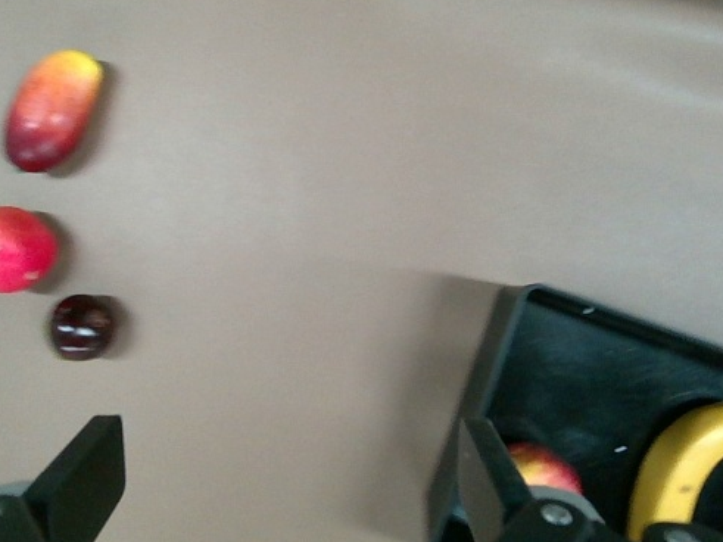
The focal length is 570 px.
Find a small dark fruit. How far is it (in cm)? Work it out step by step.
Location: (83, 326)
Edges: (49, 327), (115, 327)
Size in pixels = 115 - 49 = 66 px
Real size ≈ 5.6 cm
Distance from the camera = focal length · real size / size in pixels = 570 · 5.6 / 66 = 48.4 cm
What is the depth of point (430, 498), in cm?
52.2
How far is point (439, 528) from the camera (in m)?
0.439
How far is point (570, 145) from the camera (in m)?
0.521
